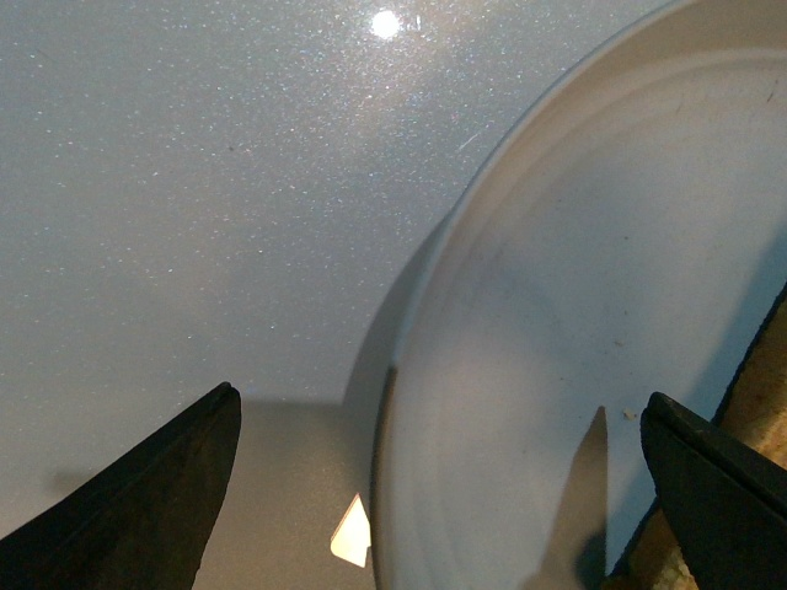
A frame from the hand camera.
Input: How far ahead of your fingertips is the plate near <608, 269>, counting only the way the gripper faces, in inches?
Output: about 1.0 inches
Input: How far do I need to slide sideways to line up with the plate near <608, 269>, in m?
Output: right 0.041 meters
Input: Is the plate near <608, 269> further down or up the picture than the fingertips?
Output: up
